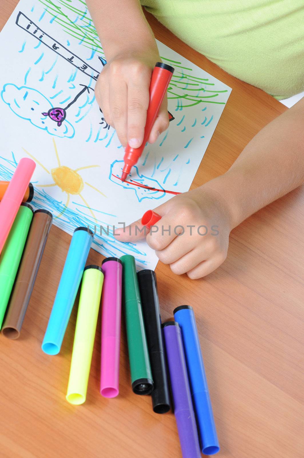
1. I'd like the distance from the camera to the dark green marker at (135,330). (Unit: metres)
0.567 m
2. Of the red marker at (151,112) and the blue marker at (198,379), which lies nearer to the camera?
the blue marker
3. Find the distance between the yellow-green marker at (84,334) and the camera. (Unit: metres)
0.550 m
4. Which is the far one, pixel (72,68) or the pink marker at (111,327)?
pixel (72,68)
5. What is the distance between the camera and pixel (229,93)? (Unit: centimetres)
83.6 cm
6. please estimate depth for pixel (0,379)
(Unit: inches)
20.6 in
